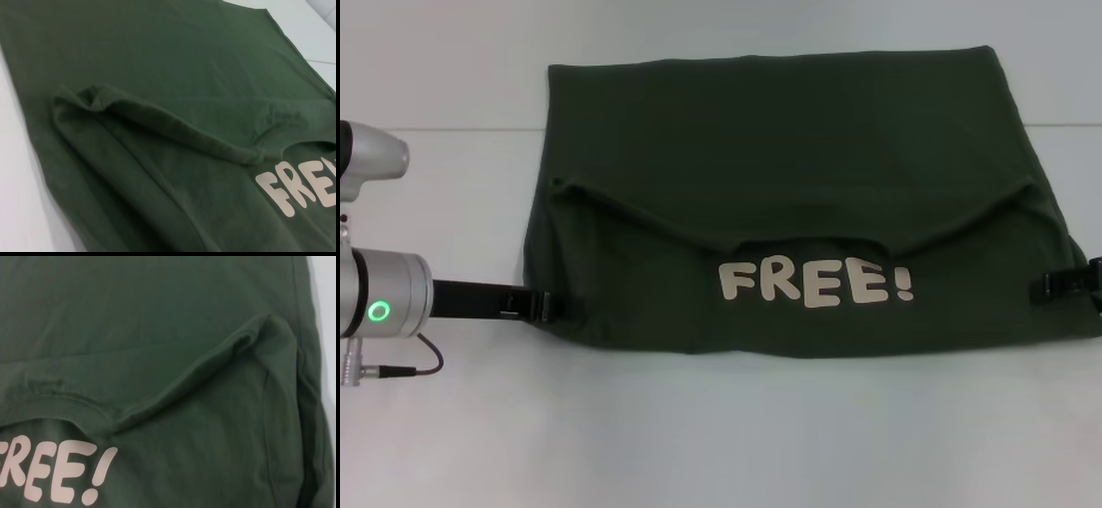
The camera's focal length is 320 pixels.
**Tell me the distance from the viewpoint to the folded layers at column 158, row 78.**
approx. 33 cm

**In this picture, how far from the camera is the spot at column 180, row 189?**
approx. 25 cm

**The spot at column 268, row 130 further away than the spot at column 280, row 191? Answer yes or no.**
yes

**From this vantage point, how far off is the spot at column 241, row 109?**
approx. 37 cm

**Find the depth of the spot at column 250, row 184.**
approx. 29 cm

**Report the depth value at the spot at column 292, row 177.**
approx. 34 cm

